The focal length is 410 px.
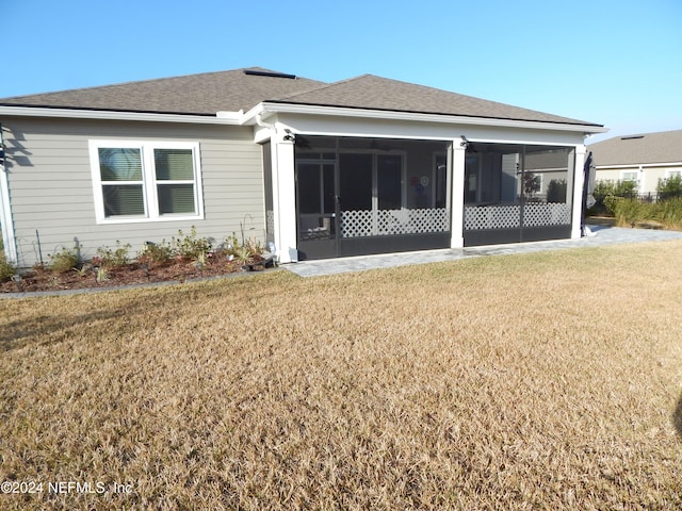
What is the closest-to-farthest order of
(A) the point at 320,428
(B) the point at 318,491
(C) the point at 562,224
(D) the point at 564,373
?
(B) the point at 318,491 → (A) the point at 320,428 → (D) the point at 564,373 → (C) the point at 562,224

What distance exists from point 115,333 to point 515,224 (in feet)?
34.1

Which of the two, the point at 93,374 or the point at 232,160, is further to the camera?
the point at 232,160

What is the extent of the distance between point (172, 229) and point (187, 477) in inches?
302

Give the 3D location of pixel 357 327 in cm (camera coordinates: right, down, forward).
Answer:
(20, 86, 489)

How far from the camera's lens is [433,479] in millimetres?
2348

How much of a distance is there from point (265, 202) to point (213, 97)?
3.04 meters

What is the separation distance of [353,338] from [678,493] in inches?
114

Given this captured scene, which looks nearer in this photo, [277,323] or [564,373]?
[564,373]

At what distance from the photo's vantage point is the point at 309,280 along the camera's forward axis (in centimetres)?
736

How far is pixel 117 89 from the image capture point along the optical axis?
9.53 meters

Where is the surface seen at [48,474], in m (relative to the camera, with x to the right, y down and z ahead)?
(-1.73, 1.29, 2.41)

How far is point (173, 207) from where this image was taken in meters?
9.27

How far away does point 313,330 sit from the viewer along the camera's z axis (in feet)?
15.7

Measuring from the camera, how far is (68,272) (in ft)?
26.1

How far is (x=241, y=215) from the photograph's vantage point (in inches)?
388

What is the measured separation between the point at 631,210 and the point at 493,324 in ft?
49.1

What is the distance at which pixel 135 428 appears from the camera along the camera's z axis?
2850 mm

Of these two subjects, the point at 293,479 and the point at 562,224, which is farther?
the point at 562,224

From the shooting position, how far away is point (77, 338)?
4617 mm

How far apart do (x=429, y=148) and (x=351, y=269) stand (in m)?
7.38

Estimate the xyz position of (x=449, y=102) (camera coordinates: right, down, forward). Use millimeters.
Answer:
(2889, -4084, 10898)

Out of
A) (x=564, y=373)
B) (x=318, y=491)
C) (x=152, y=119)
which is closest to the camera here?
(x=318, y=491)
